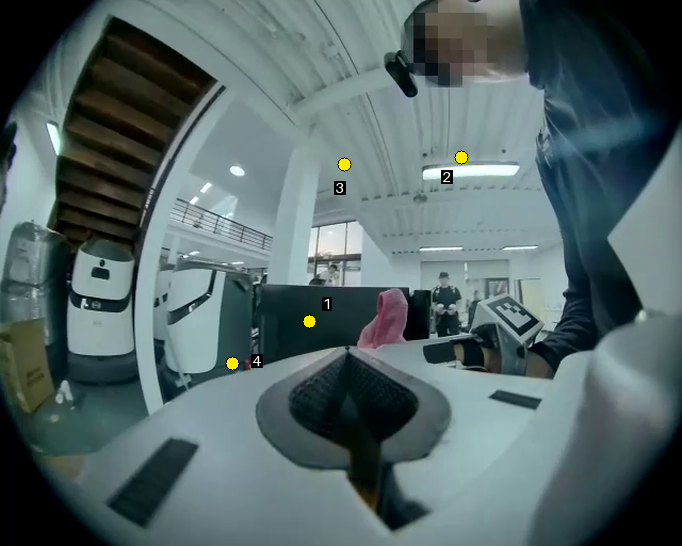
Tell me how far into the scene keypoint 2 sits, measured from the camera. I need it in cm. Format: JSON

{"answer_cm": 157}

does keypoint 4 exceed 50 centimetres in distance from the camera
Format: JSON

{"answer": true}

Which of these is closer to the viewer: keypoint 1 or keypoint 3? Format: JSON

{"answer": "keypoint 1"}

